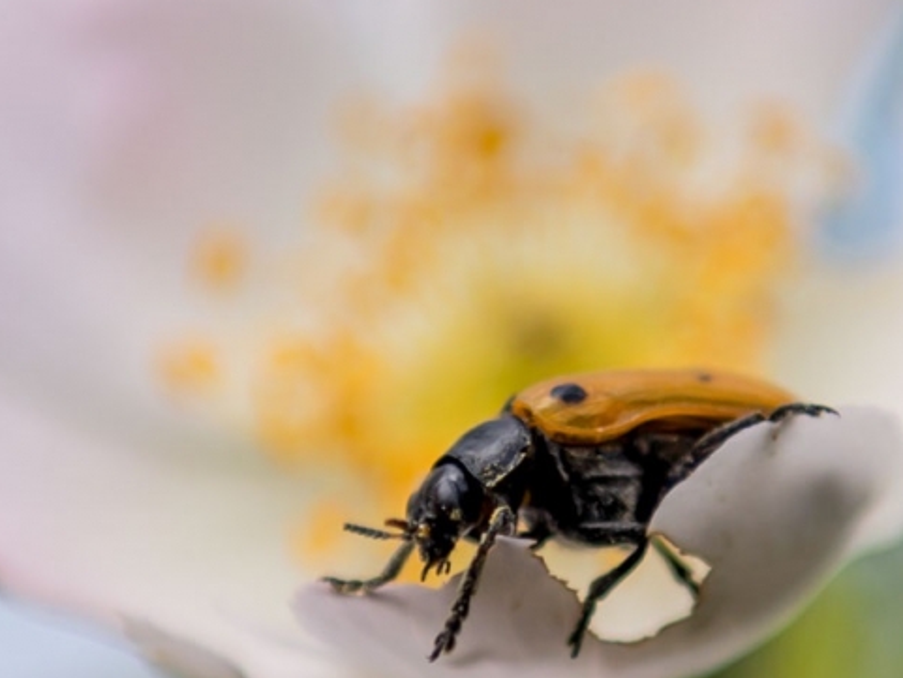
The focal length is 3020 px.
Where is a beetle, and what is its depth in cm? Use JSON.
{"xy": [575, 474], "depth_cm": 6.5}
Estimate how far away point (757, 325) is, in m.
0.085
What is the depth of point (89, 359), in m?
0.087
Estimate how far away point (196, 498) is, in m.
0.084
